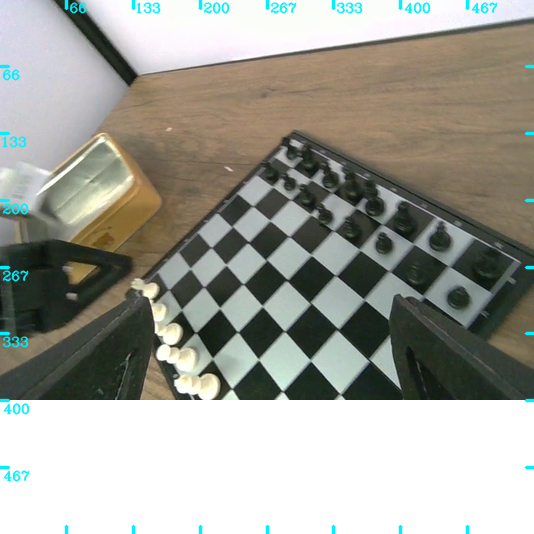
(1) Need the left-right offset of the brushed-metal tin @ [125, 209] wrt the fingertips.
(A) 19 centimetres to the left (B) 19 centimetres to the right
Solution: A
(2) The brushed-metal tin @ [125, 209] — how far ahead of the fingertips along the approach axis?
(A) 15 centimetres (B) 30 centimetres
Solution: B
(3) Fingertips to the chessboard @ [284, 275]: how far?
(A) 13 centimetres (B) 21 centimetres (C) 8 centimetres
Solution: B
